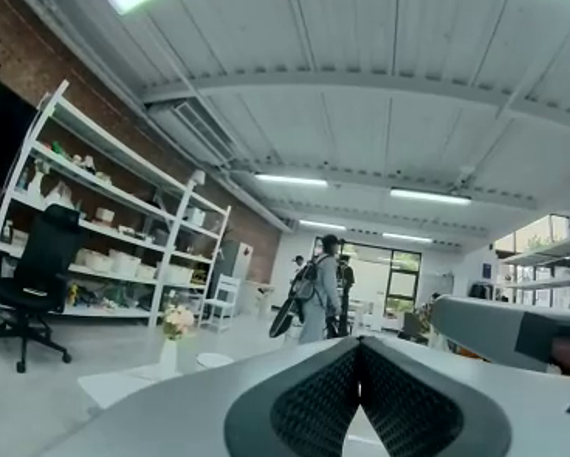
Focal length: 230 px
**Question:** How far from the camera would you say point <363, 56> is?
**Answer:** roughly 1696 millimeters

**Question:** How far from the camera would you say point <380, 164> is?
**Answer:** roughly 3285 millimeters

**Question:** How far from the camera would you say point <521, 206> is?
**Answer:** roughly 2525 millimeters

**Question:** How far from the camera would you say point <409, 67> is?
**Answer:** roughly 1603 millimeters

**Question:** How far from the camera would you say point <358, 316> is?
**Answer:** roughly 4333 millimeters

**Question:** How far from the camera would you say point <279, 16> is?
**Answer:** roughly 1603 millimeters

